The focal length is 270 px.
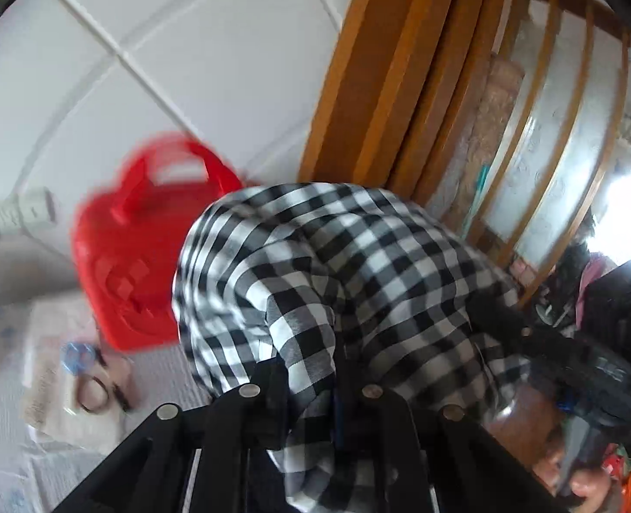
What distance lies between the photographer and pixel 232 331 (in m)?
0.12

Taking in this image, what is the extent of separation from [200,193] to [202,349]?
0.21 meters

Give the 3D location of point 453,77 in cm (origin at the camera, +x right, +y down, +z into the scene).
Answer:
(36.7, -47.7, 51.8)

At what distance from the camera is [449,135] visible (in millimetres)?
638

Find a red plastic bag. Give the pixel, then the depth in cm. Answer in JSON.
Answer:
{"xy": [135, 256], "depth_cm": 24.0}

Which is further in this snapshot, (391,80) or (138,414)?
(391,80)

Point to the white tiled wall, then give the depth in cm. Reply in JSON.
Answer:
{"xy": [179, 65], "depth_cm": 34.0}

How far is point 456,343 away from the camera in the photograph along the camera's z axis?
11.1 centimetres

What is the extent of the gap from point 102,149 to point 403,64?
641 millimetres

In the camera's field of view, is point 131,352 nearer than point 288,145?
Yes

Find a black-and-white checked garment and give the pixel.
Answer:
[331,264]

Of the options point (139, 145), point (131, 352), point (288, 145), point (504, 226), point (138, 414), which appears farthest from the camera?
point (504, 226)

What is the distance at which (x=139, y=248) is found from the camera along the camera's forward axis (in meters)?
0.24

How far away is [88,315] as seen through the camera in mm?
334

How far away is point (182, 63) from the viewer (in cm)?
34.1

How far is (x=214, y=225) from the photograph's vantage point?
143 millimetres

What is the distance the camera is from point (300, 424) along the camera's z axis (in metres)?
0.08

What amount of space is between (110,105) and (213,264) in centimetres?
48.0

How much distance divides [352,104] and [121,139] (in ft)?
1.55

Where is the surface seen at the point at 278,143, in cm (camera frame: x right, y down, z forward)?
(-8.1, -25.1, 55.4)
